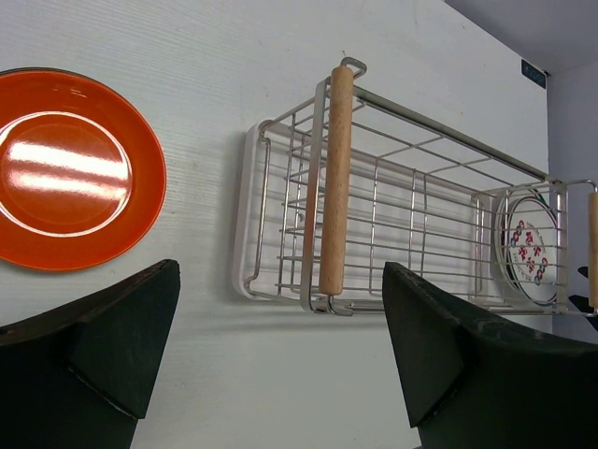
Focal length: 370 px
Operator: In which lateral direction, left or right, does the wooden handle seen at 341,79 sit relative to the gripper?
Robot: right
Operator: How much distance separates the camera from the wooden handle seen at 341,79, in m? Just the number.
Robot: 0.233
Operator: Do I correct left or right to get aligned with the glossy red-orange plate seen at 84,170?
Robot: left
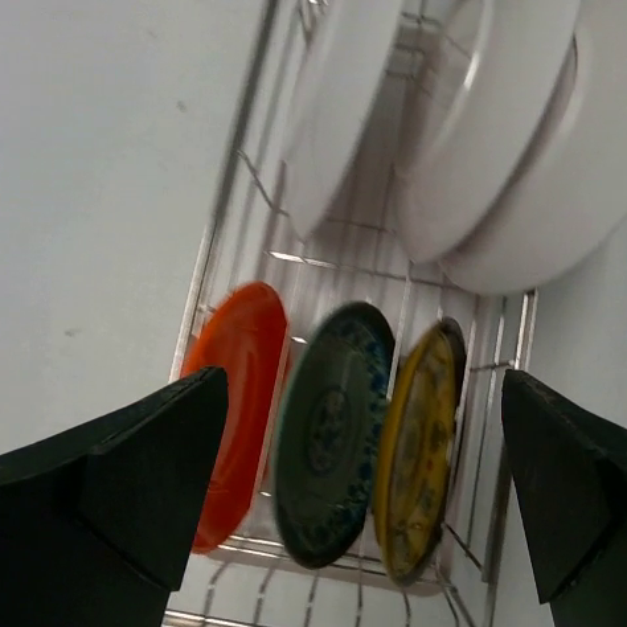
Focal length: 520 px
Operator: In which lateral direction, left or right, does the teal plate seen at 332,409 sit relative to the gripper?
Robot: left
Operator: How much distance separates the camera from the orange plate seen at 241,340, in m? Just the number.
Robot: 0.283
Operator: Do I correct left or right to get aligned with the yellow plate seen at 414,450?
Robot: right
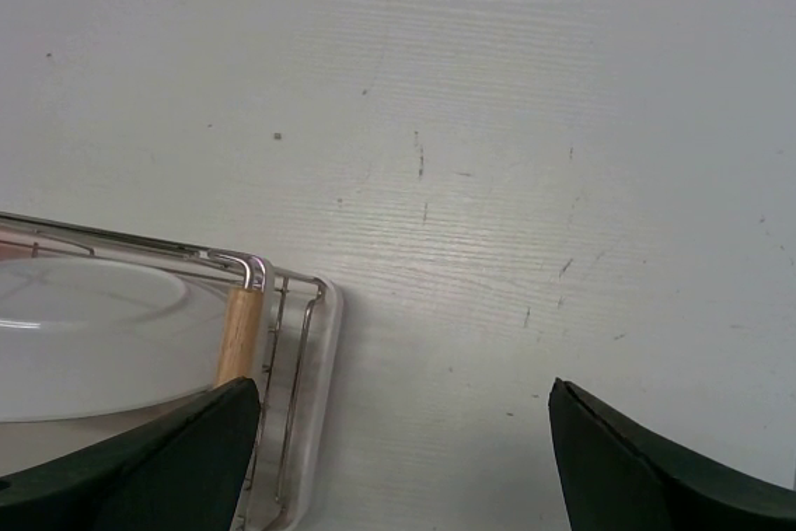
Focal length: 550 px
Operator: In which lateral direction, left or right, does the wooden handle seen at 244,304 sit relative to the gripper?
Robot: left
Operator: How much distance separates the camera from the white plate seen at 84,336, in m? Just the number.
Robot: 0.240
Operator: Do I correct left or right to get aligned with the white plate?
Robot: left
